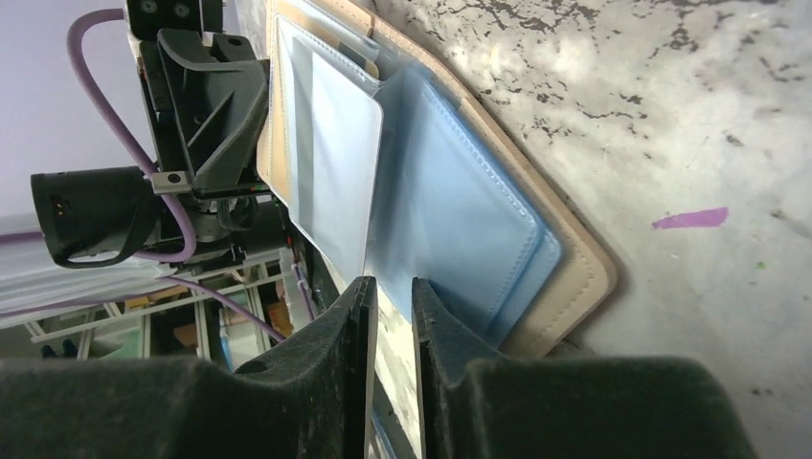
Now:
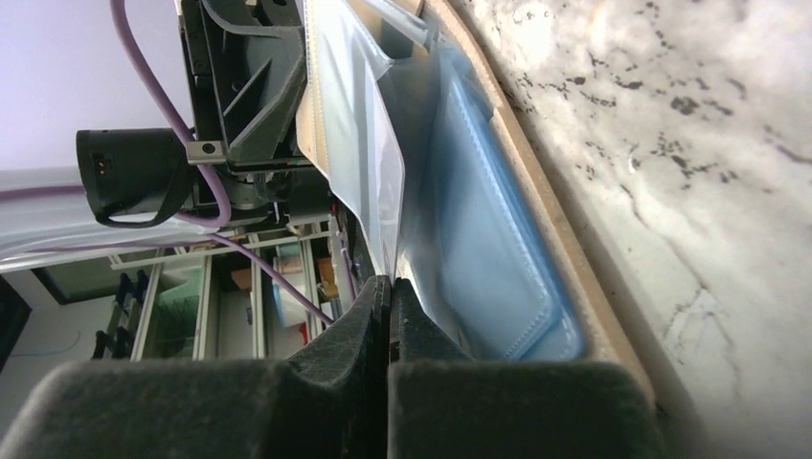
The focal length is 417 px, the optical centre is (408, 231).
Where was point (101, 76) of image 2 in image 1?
[31, 131]
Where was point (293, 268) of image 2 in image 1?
[241, 318]
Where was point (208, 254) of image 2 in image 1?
[146, 313]
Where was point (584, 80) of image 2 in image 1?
[491, 91]
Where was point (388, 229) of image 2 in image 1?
[360, 224]
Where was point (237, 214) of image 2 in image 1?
[201, 247]
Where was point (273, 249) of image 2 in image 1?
[218, 300]
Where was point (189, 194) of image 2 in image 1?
[152, 229]
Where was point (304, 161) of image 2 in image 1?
[266, 186]
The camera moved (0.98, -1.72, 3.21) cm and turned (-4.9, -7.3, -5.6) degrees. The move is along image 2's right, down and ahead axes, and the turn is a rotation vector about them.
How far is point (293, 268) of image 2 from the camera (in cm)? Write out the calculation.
Same point in image 1: (241, 318)
Lens distortion: small
Corrected for the turn = (241, 318) rotated by (4.9, 7.3, 5.6) degrees = (296, 265)
Parallax in x = 296 - 293 = 3 px, too small to triangulate
Depth ≈ 276.8 cm
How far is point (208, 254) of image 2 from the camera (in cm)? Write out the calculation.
Same point in image 1: (146, 313)
Lens distortion: small
Corrected for the turn = (146, 313) rotated by (4.9, 7.3, 5.6) degrees = (213, 251)
Parallax in x = 213 - 208 = 5 px, too small to triangulate
Depth ≈ 274.8 cm
